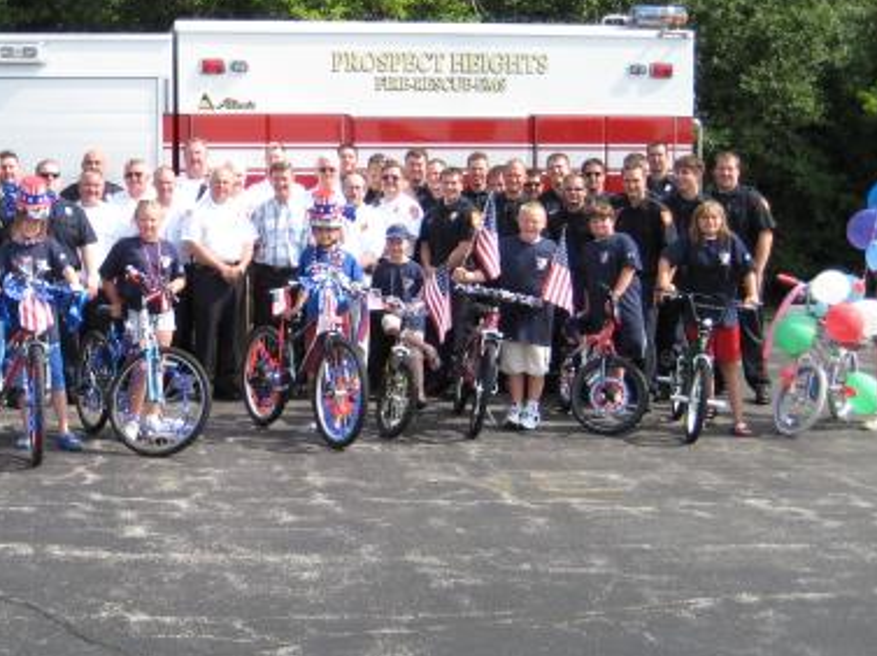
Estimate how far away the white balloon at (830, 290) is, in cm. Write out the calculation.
Opposite edges: (808, 286), (855, 286)
Physical size ≈ 33.7 cm
Size in the image = 855 - 808 = 47 px
Focal length ≈ 1640 px
Distance = focal length · physical size / size in the image = 1640 · 33.7 / 47 = 1175.9 cm
